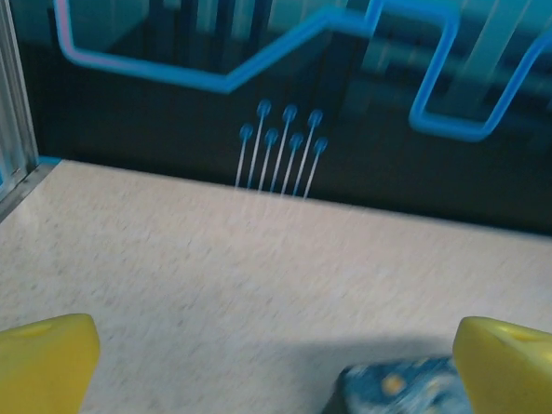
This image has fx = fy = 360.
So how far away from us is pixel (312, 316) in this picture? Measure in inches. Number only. 15.3
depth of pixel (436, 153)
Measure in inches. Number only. 21.8
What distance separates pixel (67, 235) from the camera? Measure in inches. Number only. 16.0
